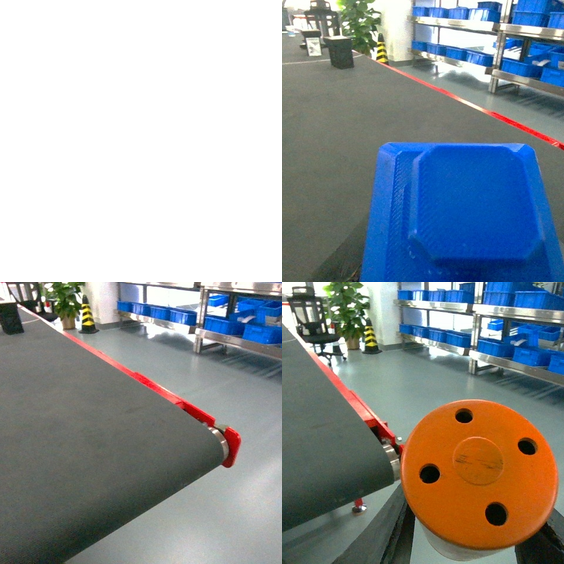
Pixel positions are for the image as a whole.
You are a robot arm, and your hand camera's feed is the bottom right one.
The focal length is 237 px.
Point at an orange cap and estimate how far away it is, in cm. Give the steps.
Position in the image: (479, 469)
Edges: (401, 475), (557, 475)
Size in the image = 557 - 401 = 156 px
Real size ≈ 4.3 cm
Distance = focal length × real size / size in the image = 237 × 4.3 / 156 = 6.5 cm
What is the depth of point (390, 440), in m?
0.536
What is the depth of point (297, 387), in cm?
78.1
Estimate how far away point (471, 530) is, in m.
0.062
